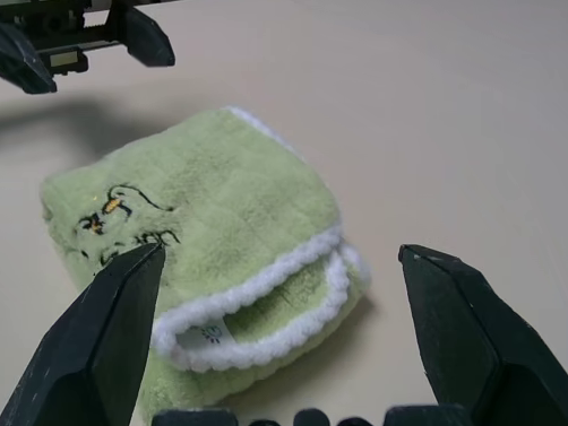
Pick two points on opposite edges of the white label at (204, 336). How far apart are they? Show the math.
Physical size ≈ 2.1 cm
Endpoints: (180, 344), (228, 330)
Size in the image = √((228 - 180)² + (344 - 330)²) = 50 px
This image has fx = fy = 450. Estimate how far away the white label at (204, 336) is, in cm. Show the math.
Depth = focal length · physical size / size in the image = 450 · 2.1 / 50 = 18.9 cm
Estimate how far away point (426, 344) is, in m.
0.108
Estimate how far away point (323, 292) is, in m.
0.205
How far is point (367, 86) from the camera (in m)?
0.447
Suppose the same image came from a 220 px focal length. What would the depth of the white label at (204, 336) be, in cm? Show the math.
Depth = focal length · physical size / size in the image = 220 · 2.1 / 50 = 9.2 cm
